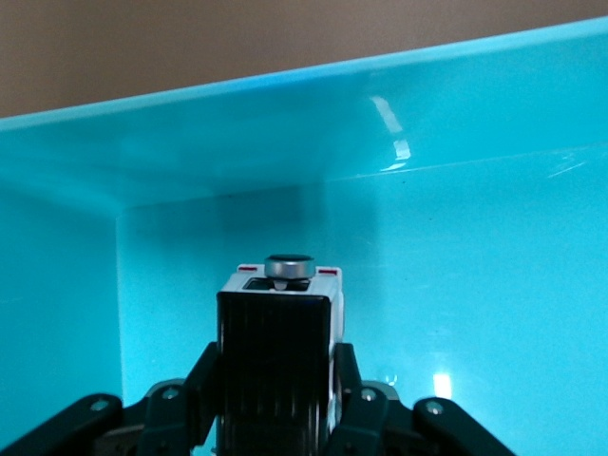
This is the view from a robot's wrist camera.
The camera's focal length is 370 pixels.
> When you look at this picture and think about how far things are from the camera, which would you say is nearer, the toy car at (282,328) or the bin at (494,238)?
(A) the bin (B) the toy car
(B)
